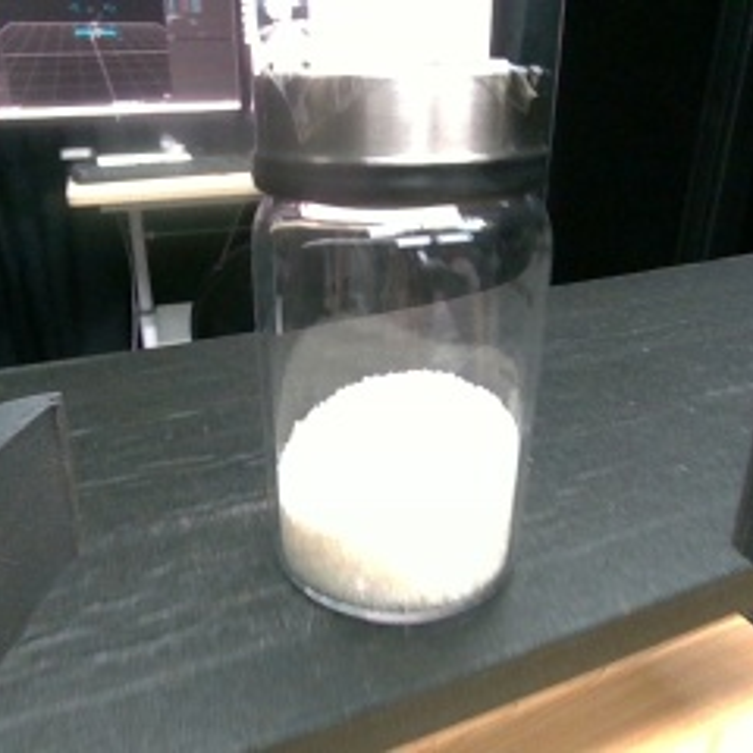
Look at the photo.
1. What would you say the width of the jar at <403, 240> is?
0.054 meters.
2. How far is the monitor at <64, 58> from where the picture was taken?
1.650 meters.
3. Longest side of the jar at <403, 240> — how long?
0.106 meters.
